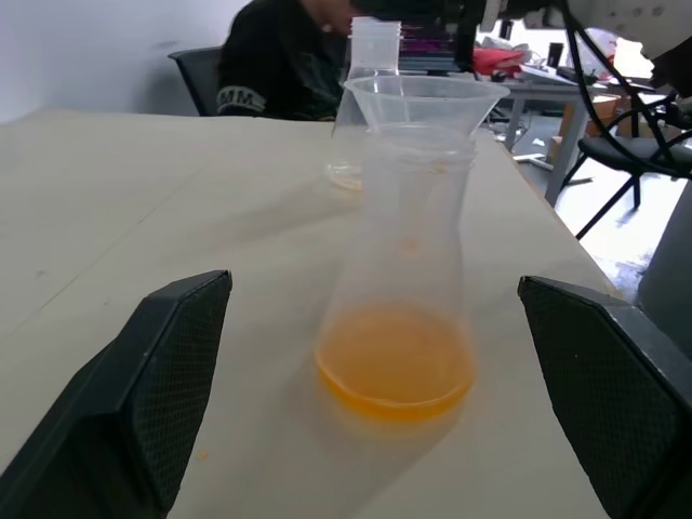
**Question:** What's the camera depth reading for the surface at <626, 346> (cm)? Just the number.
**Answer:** 6.5

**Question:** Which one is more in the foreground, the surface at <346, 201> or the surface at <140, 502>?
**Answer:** surface at <140, 502>

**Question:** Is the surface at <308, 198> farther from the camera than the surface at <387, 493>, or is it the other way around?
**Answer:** surface at <308, 198>

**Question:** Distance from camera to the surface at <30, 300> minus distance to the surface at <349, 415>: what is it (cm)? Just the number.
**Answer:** 7.4

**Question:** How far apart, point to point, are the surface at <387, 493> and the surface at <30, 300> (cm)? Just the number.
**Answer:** 25.3

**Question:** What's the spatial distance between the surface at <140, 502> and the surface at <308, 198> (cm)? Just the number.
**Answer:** 37.5

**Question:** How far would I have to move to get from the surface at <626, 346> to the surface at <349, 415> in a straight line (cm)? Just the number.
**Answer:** 15.2

